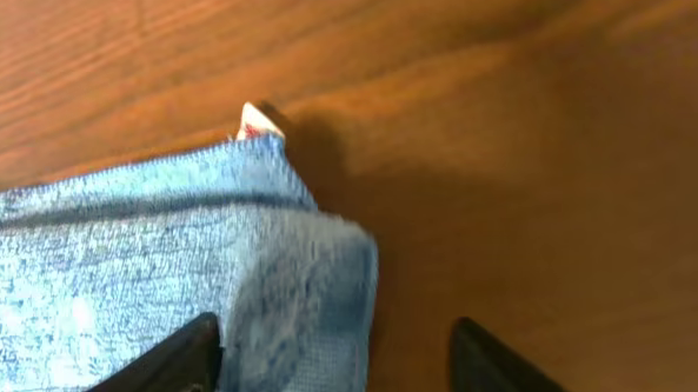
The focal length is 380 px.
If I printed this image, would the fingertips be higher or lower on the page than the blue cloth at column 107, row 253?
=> lower
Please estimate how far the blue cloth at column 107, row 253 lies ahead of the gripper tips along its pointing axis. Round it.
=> 4 centimetres
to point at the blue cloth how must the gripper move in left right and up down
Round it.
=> left: 8 centimetres, up: 0 centimetres
